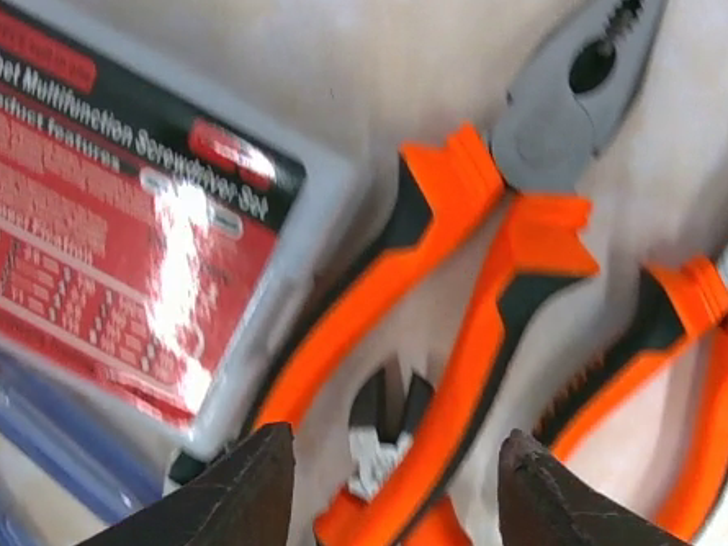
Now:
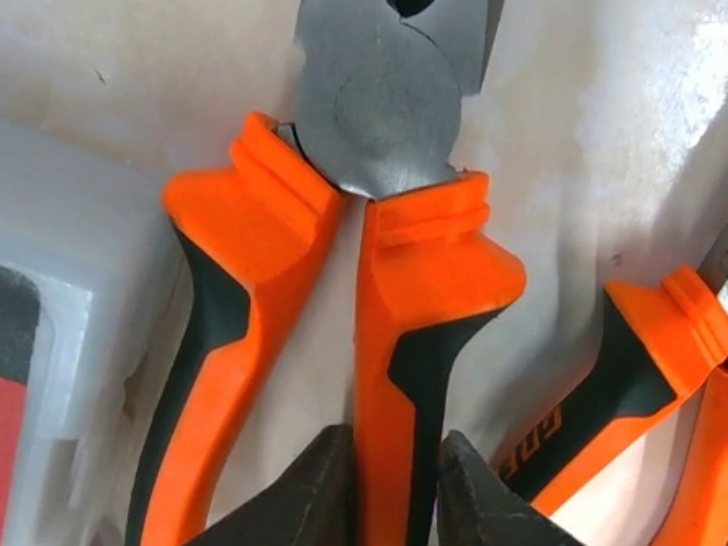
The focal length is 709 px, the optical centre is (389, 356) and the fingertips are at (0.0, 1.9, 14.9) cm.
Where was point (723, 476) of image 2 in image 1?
[718, 412]
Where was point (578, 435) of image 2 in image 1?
[615, 366]
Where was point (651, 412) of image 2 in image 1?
[669, 343]
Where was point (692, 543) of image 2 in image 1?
[695, 474]
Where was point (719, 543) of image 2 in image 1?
[717, 474]
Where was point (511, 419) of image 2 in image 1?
[566, 369]
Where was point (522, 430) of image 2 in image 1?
[572, 374]
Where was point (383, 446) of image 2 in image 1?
[474, 353]
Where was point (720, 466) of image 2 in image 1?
[716, 403]
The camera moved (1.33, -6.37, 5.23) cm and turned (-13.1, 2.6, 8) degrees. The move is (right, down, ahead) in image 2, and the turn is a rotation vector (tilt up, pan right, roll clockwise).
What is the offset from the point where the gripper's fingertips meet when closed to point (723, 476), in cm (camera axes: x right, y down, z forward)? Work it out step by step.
In image 1: (718, 412)
Lens distortion: small
Without the rotation = (718, 412) rotated by (13.1, -2.6, -8) degrees = (678, 206)
Parallax in y = 206 - 476 = -270 px
Pixels from centre = 206 - 356 = -150 px
Depth = (focal length * move down - pixels from centre * move ahead) / parallax = (709 * (-6.37) - (-150) * 5.23) / (-270) = (-4516.33 - (-784.5)) / (-270) = -3731.83 / (-270) = 13.8 cm
Right of the camera = (x - centre x) * depth / focal length = (723 - 389) * 13.8 / 709 = 6.5 cm
Down from the camera = (y - centre y) * depth / focal length = (476 - 356) * 13.8 / 709 = 2.3 cm
Offset = (right, down, depth) - fingertips = (6.5, 2.3, 13.8) - (0.0, 1.9, 14.9) = (6.5, 0.4, -1.1) cm
Would closing now pinch that exact spot? no
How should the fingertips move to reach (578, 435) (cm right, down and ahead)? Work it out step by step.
In image 1: (615, 366)
Lens distortion: small
Without the rotation = (615, 366) rotated by (13.1, -2.6, -8) degrees = (574, 173)
Parallax in y = 173 - 435 = -262 px
Pixels from centre = 173 - 356 = -183 px
Depth = (focal length * move down - pixels from centre * move ahead) / parallax = (709 * (-6.37) - (-183) * 5.23) / (-262) = (-4516.33 - (-957.09)) / (-262) = -3559.24 / (-262) = 13.6 cm
Right of the camera = (x - centre x) * depth / focal length = (578 - 389) * 13.6 / 709 = 3.6 cm
Down from the camera = (y - centre y) * depth / focal length = (435 - 356) * 13.6 / 709 = 1.5 cm
Offset = (right, down, depth) - fingertips = (3.6, 1.5, 13.6) - (0.0, 1.9, 14.9) = (3.6, -0.4, -1.3) cm
Would closing now pinch that exact spot? maybe
